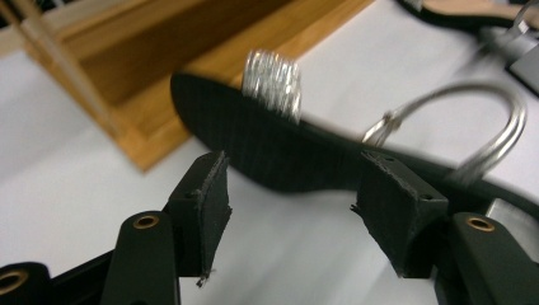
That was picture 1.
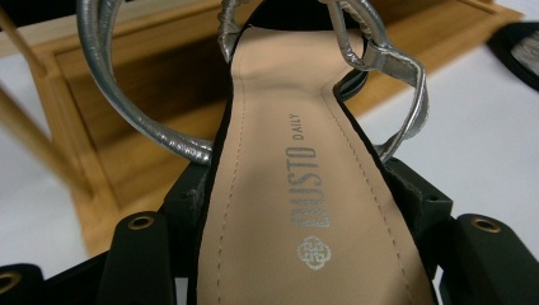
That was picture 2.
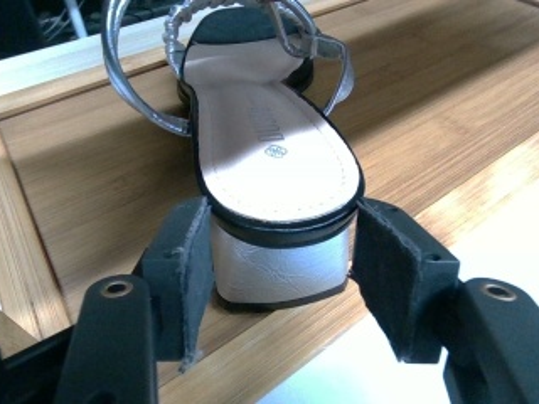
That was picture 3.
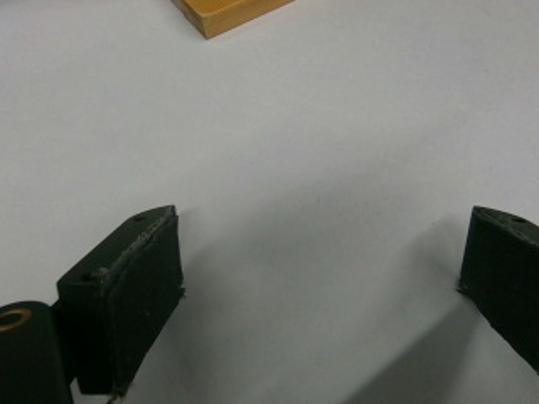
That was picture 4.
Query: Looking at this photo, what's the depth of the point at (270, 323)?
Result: roughly 9.9 centimeters
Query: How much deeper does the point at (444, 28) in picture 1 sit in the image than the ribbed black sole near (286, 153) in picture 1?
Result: roughly 16.6 centimeters
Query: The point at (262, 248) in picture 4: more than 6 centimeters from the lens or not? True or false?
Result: true
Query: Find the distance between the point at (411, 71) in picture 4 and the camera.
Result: roughly 14.1 centimeters
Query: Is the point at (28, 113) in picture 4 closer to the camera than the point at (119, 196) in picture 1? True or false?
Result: true
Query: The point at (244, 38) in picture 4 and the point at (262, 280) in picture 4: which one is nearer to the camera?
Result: the point at (262, 280) in picture 4
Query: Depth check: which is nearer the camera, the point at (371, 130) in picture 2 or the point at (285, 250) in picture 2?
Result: the point at (285, 250) in picture 2
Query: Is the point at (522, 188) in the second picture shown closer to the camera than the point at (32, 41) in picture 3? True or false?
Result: true
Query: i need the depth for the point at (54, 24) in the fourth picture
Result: roughly 16.1 centimeters
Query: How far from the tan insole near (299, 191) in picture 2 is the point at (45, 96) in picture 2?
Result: roughly 23.3 centimeters
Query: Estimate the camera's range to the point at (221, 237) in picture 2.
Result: roughly 6.6 centimeters
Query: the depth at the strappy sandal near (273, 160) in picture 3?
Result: roughly 12.5 centimeters
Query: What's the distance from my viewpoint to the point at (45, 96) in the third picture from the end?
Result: roughly 21.2 centimeters
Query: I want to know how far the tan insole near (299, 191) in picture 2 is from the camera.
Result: roughly 7.6 centimeters
